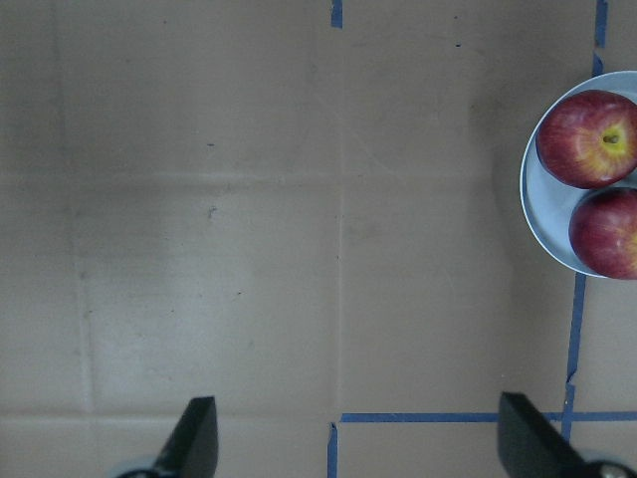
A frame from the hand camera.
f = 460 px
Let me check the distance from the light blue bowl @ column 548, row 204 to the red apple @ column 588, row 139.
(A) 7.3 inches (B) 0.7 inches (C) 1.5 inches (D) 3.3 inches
D
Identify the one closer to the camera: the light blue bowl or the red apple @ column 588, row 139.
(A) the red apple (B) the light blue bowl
A
